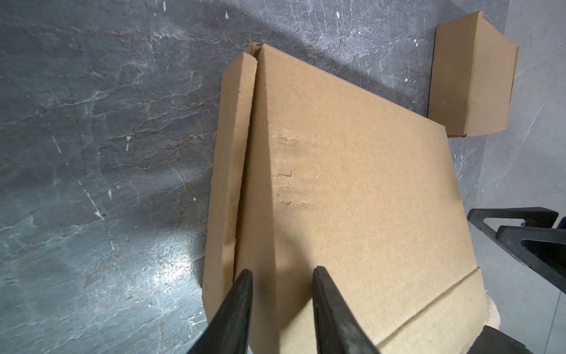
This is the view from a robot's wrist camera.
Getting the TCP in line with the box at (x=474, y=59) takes 27.9 cm to the right and 9.0 cm up.
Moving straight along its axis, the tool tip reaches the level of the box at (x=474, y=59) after 25.2 cm.
